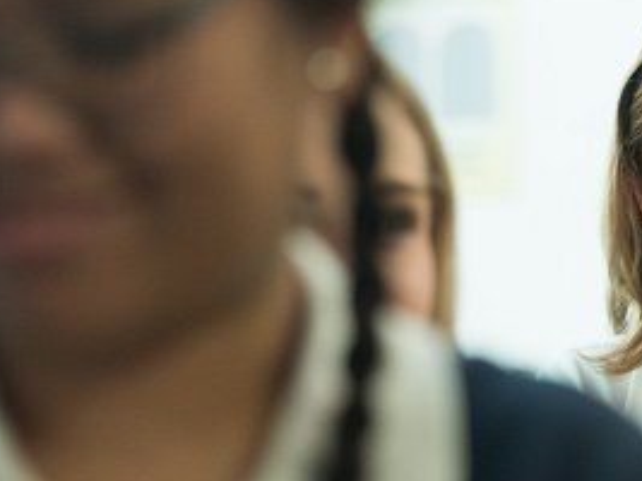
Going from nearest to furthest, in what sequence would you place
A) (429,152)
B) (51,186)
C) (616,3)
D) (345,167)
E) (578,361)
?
(51,186), (345,167), (429,152), (578,361), (616,3)

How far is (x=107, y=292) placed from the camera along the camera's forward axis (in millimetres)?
1455

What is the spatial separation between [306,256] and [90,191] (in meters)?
0.28

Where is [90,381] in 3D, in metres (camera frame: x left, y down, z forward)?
(0.09, 0.06, 1.58)

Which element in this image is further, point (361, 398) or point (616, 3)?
point (616, 3)

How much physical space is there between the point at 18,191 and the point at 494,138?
1006 cm

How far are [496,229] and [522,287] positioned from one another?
0.60ft

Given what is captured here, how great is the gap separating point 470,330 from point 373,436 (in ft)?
31.9

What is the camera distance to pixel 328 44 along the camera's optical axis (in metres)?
1.56

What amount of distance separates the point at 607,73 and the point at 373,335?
973 cm

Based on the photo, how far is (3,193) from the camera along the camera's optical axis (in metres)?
1.43

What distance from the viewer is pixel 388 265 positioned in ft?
5.62

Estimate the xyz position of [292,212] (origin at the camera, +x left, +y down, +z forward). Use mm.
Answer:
(11, -11, 1545)

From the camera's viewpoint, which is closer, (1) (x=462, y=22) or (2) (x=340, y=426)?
(2) (x=340, y=426)

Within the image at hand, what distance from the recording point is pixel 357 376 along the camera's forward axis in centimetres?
162

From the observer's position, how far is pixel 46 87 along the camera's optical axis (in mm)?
1420

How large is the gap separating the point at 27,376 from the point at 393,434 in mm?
151

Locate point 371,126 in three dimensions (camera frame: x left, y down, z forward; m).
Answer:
(-0.02, -0.05, 1.68)

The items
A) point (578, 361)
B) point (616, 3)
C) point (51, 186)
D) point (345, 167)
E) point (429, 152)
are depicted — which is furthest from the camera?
point (616, 3)

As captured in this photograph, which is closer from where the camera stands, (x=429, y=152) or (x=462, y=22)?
(x=429, y=152)

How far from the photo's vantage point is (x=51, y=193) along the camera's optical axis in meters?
1.42

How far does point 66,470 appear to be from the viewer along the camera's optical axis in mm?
1627

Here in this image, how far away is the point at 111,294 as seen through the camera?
1.46 metres
